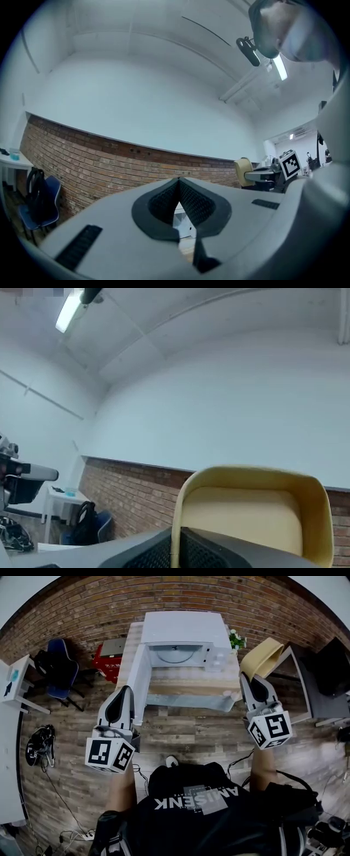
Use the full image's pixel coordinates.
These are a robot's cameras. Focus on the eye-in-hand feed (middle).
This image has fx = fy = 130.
Operator: Who's closer to the camera, the yellow chair at (x=254, y=517) or the point at (x=239, y=347)?
Options: the yellow chair at (x=254, y=517) | the point at (x=239, y=347)
Robot: the yellow chair at (x=254, y=517)
Operator: the point at (x=81, y=364) vs the point at (x=143, y=353), which is further away
Options: the point at (x=81, y=364) | the point at (x=143, y=353)
Robot: the point at (x=81, y=364)
Operator: Along the viewing direction, how far away is the point at (x=162, y=433)?
Options: 1.19 m | 1.74 m | 0.82 m | 2.55 m
Robot: 1.19 m
Operator: Could you tell me how far apart the point at (x=202, y=378) and the yellow chair at (x=254, y=517) really are?
Options: 1.33 m | 1.97 m
Robot: 1.33 m
Operator: The point at (x=286, y=419) is how far from the camera?
Options: 1.38 m | 2.84 m | 0.33 m | 0.67 m
Robot: 0.67 m
Operator: Distance of the point at (x=202, y=378) from the lens?
Options: 1.29 m | 0.13 m | 0.27 m | 0.60 m
Robot: 1.29 m
Operator: How far is the point at (x=177, y=422) from the point at (x=143, y=353)?
Options: 1.55 m | 4.63 m | 8.01 m | 2.68 m
Robot: 1.55 m
Operator: Distance from camera to the point at (x=177, y=422): does it exceed 2 m?
Options: No | Yes
Robot: No
